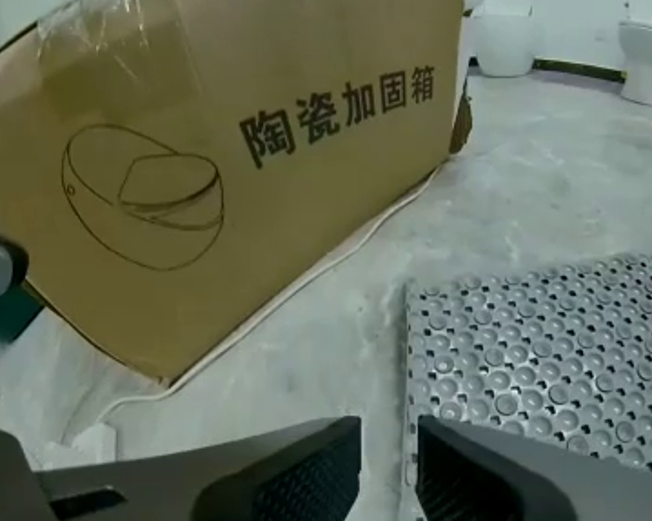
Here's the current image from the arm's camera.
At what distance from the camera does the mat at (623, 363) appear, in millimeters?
167 millimeters
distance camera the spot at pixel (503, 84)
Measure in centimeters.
117.5 centimeters
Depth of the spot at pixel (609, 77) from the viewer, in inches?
42.1 inches
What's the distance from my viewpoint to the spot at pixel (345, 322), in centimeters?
35.6 centimeters
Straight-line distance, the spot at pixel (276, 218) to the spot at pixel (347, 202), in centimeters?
12.7 centimeters
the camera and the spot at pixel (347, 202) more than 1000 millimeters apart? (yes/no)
No
